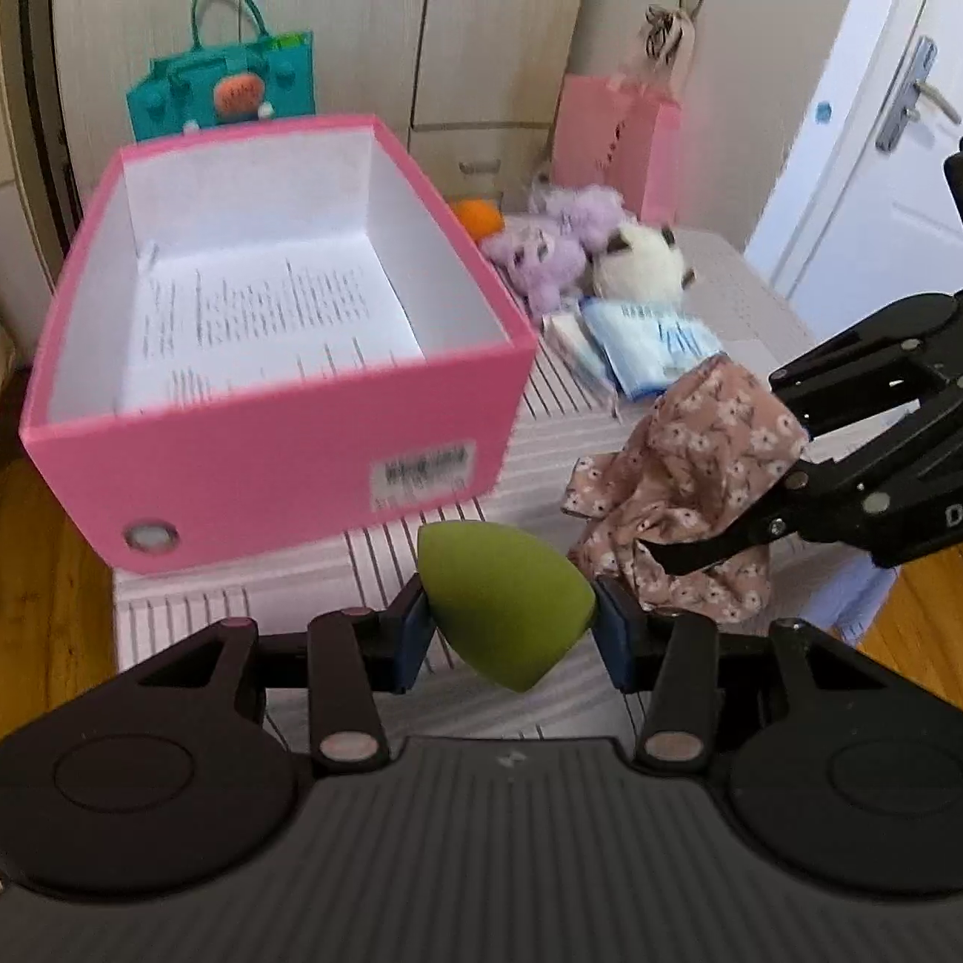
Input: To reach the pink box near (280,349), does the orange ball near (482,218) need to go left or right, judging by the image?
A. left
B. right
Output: A
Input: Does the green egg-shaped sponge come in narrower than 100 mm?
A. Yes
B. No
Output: A
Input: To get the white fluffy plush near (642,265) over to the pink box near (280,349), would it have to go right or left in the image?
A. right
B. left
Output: B
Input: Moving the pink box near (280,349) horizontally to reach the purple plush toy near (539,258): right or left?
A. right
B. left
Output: A
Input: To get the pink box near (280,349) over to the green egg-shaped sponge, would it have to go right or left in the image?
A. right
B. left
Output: A
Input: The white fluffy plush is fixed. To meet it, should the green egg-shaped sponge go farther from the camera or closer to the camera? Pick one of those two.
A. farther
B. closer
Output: A
